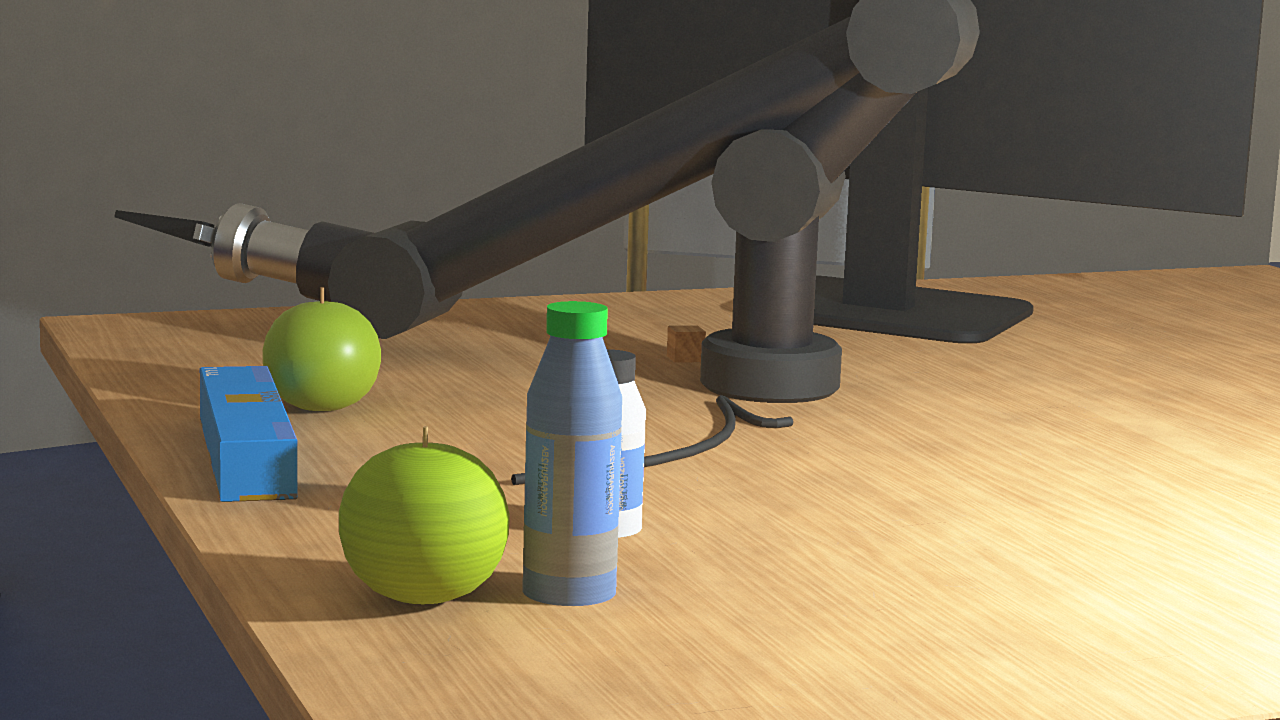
1. So which is further, the monitor at (980, 128) or the box at (248, 434)?
The monitor.
2. I want to know how far the spot at (217, 444) is from the camera.
About 127 cm.
3. Tell me the distance from the viewpoint to the cube at (685, 343).
About 165 cm.
4. I'm wondering how far the cube at (685, 343) is from the bottle at (572, 463).
About 57 cm.
5. How far does the bottle at (572, 463) lie from the point of view of this shot?
About 108 cm.
6. What's the depth of the spot at (60, 121) in this frame?
About 433 cm.
7. What distance separates the spot at (1254, 176) from the box at (248, 434)?
About 551 cm.
8. Let me check the distance from the spot at (60, 121) to the monitor at (980, 128).
About 291 cm.
